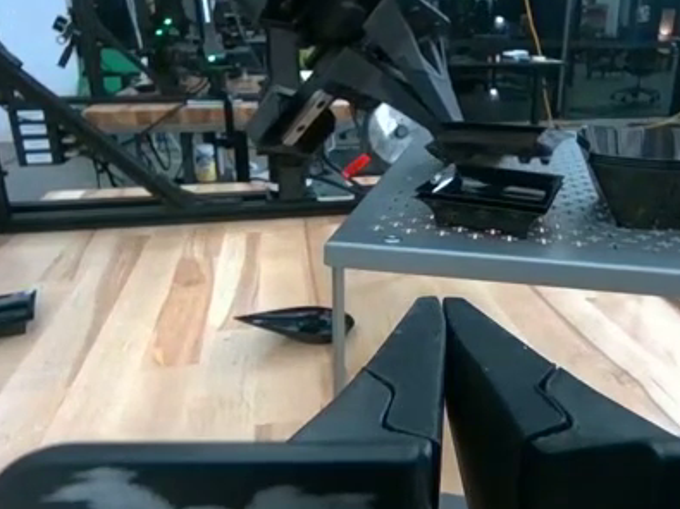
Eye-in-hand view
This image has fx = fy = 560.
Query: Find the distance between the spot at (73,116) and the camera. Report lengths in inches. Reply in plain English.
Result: The distance from the camera to the spot at (73,116) is 27.1 in.
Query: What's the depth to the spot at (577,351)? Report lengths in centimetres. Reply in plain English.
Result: The camera sees the spot at (577,351) at a depth of 43.1 cm.
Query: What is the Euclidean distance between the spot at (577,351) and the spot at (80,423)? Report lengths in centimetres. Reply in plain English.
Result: Taking depth into account, the spot at (577,351) and the spot at (80,423) are 36.4 cm apart.
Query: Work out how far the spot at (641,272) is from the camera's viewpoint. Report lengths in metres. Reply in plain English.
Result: The distance between the lens and the spot at (641,272) is 0.221 m.
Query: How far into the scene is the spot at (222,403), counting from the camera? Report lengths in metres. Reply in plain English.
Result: The camera is separated from the spot at (222,403) by 0.401 m.
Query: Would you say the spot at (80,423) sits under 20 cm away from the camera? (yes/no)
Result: No
